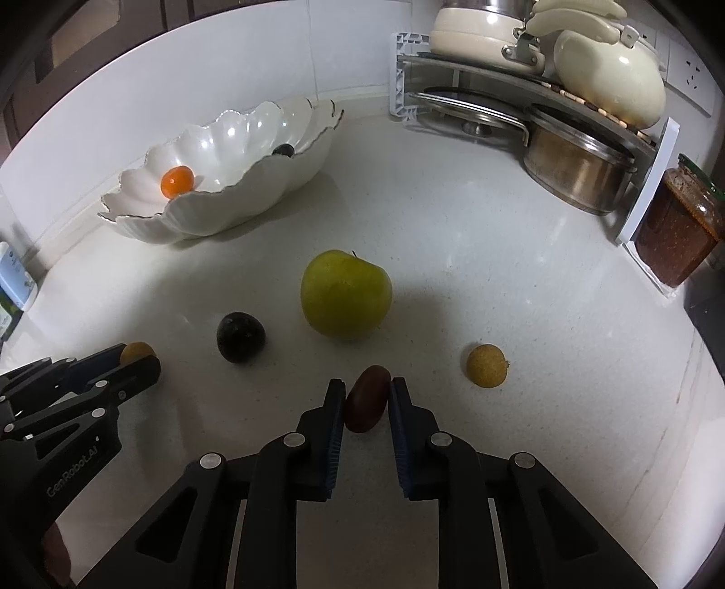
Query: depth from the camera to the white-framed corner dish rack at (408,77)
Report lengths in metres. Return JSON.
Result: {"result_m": 0.331}
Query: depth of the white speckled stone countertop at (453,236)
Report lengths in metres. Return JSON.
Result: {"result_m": 0.214}
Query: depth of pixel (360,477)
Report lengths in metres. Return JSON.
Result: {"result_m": 0.117}
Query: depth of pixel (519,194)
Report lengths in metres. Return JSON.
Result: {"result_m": 0.261}
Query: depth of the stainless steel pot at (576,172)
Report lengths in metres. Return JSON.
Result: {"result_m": 0.224}
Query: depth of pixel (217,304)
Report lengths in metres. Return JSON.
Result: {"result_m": 0.180}
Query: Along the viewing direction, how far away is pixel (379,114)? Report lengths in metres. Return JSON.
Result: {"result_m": 0.419}
